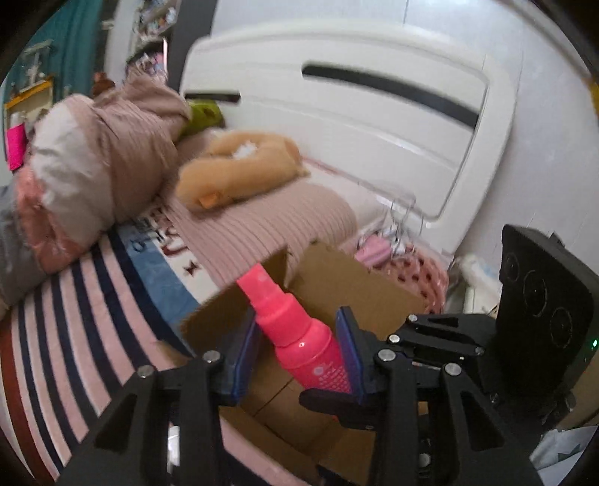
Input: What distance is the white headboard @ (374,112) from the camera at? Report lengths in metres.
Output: 0.501 metres.
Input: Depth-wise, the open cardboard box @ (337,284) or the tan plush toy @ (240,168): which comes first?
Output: The open cardboard box.
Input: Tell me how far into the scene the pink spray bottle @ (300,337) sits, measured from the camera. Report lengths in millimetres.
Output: 98 millimetres.
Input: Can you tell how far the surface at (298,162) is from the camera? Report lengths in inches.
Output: 22.8 inches.
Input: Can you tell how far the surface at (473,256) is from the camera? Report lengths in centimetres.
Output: 51.9 centimetres.
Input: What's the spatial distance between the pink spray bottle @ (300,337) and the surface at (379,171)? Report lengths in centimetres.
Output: 57.0 centimetres.
